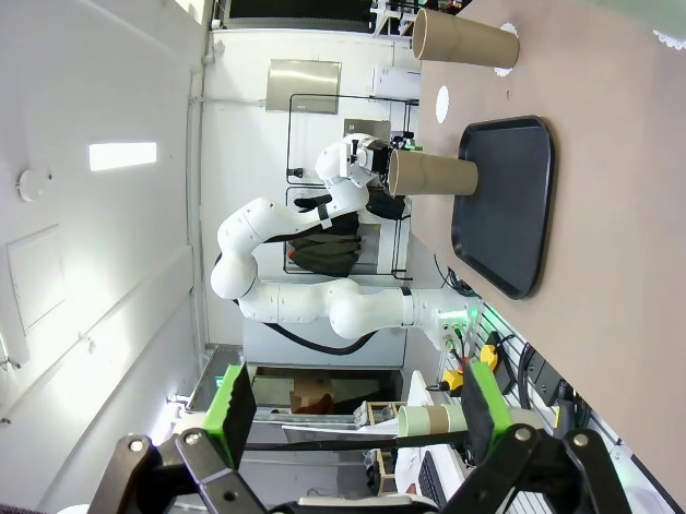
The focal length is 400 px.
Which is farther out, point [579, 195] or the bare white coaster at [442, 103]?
The bare white coaster at [442, 103] is further away.
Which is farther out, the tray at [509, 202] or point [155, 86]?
Point [155, 86] is further away.
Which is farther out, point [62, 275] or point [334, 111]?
Point [334, 111] is further away.
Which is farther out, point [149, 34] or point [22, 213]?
Point [149, 34] is further away.
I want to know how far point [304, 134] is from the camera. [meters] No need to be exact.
The depth is 4.2 m.
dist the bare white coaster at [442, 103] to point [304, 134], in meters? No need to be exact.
It's about 3.5 m.
